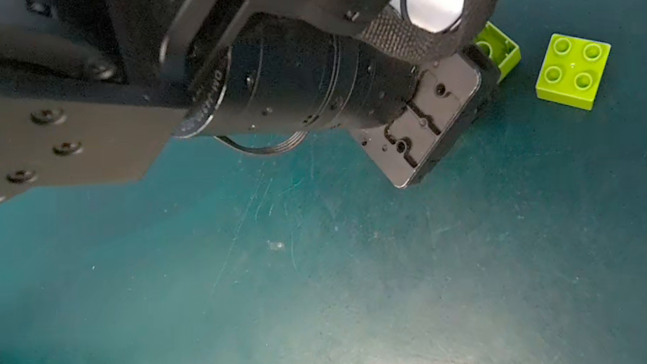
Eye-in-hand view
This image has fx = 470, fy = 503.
**Width across the square lime lego at (x=573, y=72), please. Report lengths in cm. Round it. Return JSON.**
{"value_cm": 3}

